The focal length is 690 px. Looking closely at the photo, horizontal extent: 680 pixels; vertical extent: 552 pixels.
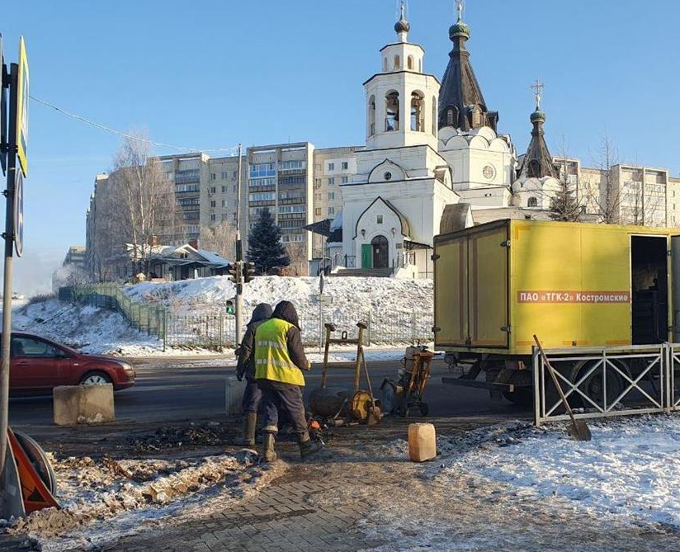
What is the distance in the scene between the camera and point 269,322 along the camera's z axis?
8062 mm

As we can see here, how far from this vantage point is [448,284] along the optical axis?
12266 mm

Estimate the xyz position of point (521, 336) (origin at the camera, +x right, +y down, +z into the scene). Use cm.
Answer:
(284, 94, 1063)

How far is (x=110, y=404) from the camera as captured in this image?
37.7 feet

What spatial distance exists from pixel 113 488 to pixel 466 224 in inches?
1939

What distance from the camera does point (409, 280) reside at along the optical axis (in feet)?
142

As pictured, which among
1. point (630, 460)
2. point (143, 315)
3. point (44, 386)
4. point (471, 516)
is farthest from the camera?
point (143, 315)

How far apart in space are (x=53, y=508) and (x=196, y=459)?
7.60 ft

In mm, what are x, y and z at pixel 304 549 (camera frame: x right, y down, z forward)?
(-246, 1933, 4851)

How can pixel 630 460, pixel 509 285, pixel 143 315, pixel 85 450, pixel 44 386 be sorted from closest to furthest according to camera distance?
pixel 630 460 < pixel 85 450 < pixel 509 285 < pixel 44 386 < pixel 143 315

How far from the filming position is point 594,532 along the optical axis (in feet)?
16.8

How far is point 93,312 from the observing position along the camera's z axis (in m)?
42.1

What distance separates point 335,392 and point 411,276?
3838 cm

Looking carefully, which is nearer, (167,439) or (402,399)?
(167,439)

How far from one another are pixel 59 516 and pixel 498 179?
65.0m

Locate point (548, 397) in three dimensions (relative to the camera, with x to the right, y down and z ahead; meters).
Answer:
(3.56, 2.07, 11.60)

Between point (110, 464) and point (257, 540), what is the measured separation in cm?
308

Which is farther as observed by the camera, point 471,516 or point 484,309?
point 484,309

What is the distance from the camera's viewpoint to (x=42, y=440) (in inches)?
383

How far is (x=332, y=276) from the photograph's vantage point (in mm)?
46080

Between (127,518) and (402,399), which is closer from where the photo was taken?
(127,518)

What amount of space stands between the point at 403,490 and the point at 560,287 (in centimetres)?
564

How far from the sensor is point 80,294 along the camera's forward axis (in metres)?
48.3
